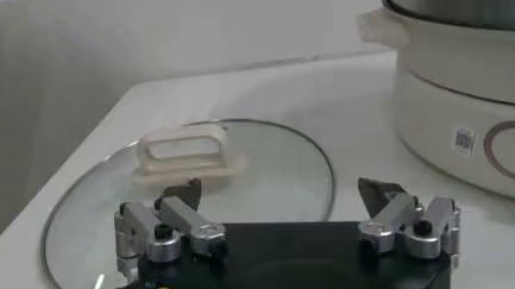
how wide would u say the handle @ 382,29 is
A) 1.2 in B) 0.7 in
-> A
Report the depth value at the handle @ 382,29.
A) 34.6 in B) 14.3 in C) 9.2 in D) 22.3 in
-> B
